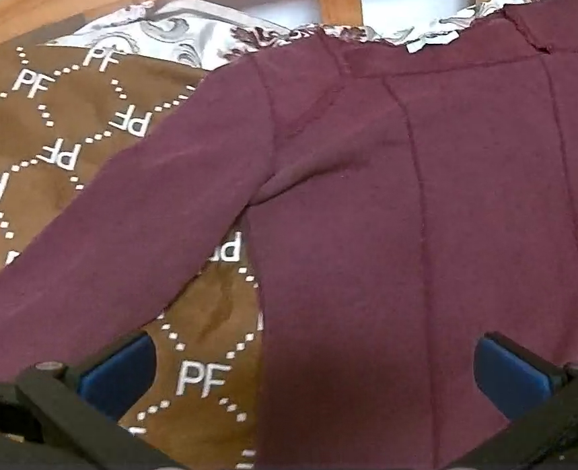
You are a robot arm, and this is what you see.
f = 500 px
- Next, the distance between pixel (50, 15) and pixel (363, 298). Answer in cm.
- Somewhere around 45.6 cm.
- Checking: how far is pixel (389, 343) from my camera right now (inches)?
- Somewhere near 11.9 in.
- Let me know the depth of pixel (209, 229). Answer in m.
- That's 0.361 m.
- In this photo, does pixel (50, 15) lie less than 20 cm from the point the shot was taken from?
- No
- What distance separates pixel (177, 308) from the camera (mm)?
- I'd estimate 354 mm.
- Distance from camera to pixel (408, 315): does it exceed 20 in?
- No
